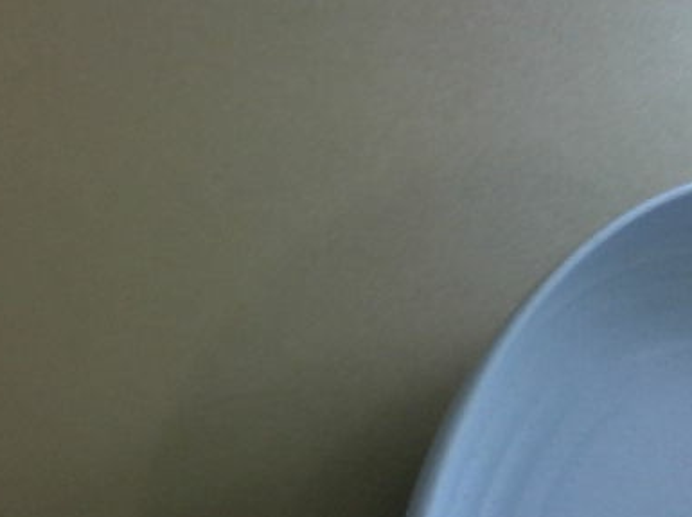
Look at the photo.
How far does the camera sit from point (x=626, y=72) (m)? about 0.230 metres
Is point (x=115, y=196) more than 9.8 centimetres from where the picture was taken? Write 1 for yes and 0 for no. 1
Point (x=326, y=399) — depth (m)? about 0.184 metres
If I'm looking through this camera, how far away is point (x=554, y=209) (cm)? about 21.4 centimetres
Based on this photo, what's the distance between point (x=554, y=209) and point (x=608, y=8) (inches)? about 2.4 inches
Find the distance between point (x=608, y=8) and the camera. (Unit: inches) about 9.2 inches
